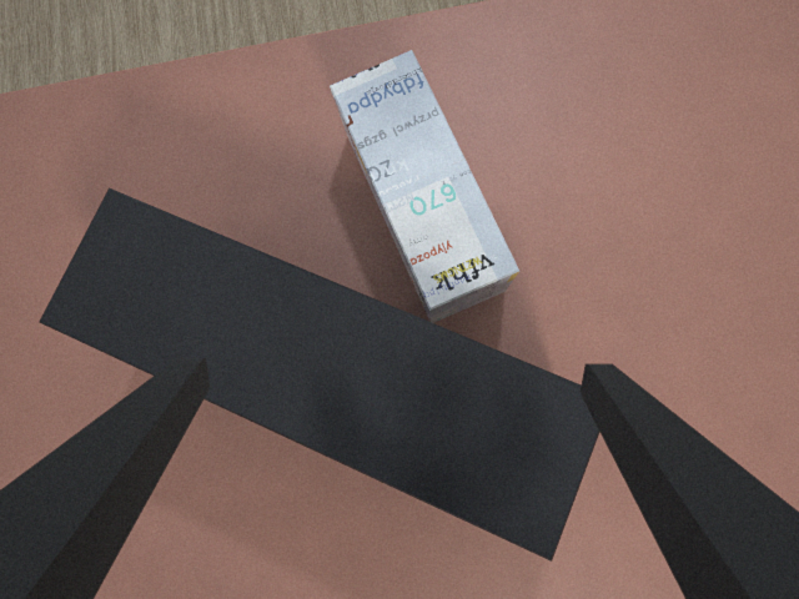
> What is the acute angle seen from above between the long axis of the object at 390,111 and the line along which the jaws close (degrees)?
66
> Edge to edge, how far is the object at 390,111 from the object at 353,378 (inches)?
0.3
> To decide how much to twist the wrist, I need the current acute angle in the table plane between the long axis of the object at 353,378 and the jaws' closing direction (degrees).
23
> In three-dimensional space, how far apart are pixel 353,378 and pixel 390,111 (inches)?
4.9
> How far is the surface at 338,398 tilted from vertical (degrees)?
90
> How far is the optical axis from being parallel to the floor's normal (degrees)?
10
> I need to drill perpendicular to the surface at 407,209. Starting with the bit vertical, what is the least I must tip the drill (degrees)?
0
